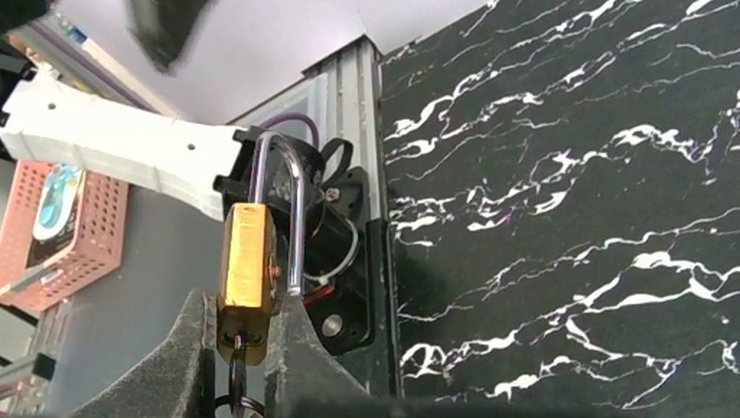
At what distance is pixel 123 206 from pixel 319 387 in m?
0.859

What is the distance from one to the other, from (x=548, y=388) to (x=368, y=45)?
0.482m

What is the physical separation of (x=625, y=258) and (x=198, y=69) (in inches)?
22.37

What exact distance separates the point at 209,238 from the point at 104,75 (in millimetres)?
244

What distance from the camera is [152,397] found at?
0.263 feet

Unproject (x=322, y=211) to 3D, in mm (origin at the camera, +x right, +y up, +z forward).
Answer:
(-41, -2, 519)

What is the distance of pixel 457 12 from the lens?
0.704 meters

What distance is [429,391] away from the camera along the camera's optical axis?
45.4cm

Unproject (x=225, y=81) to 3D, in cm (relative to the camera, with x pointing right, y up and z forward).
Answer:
(-19.0, 16.7, 80.7)

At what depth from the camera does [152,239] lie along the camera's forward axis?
0.803m

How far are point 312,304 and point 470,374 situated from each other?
0.169 m

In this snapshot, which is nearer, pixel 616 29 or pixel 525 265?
pixel 525 265

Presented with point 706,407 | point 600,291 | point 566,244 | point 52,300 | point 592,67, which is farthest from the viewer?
point 52,300

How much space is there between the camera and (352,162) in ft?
2.138

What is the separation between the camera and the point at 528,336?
438 millimetres

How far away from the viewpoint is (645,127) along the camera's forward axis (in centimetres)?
48.4

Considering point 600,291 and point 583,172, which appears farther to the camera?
point 583,172

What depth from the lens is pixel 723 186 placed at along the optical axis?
16.78 inches

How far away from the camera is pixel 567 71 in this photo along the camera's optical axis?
558 mm

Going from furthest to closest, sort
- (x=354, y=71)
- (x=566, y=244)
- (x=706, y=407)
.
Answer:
(x=354, y=71)
(x=566, y=244)
(x=706, y=407)

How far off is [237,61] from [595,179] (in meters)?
0.479

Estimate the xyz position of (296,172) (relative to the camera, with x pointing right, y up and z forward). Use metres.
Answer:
(-0.058, 0.028, 0.478)

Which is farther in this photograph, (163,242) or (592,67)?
(163,242)
